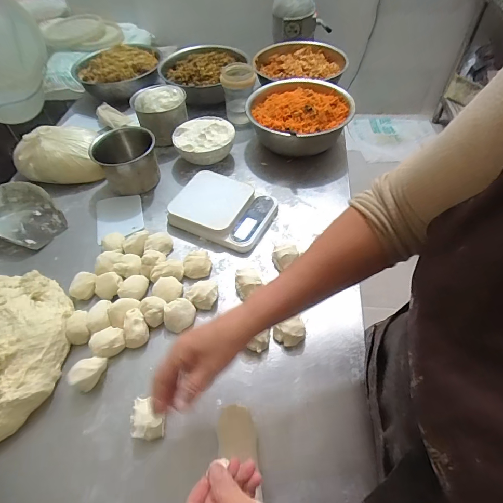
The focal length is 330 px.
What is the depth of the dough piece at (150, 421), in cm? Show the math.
Edges: (148, 397), (148, 441)
Actual size ~ 5.9 cm
Size in the image = 441 - 397 = 44 px
Depth = focal length * actual size / size in the image = 330 * 5.9 / 44 = 44.3 cm
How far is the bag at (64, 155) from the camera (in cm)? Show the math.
Edges: (14, 166), (99, 166)
Actual size ~ 19.8 cm
Size in the image = 99 - 14 = 85 px
Depth = focal length * actual size / size in the image = 330 * 19.8 / 85 = 76.9 cm
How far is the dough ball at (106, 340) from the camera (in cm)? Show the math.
Edges: (88, 342), (125, 342)
Actual size ~ 5.7 cm
Size in the image = 125 - 88 = 37 px
Depth = focal length * actual size / size in the image = 330 * 5.7 / 37 = 50.8 cm
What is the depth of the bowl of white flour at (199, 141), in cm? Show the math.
Edges: (171, 138), (234, 138)
Actual size ~ 14.7 cm
Size in the image = 234 - 171 = 63 px
Depth = focal length * actual size / size in the image = 330 * 14.7 / 63 = 77.0 cm
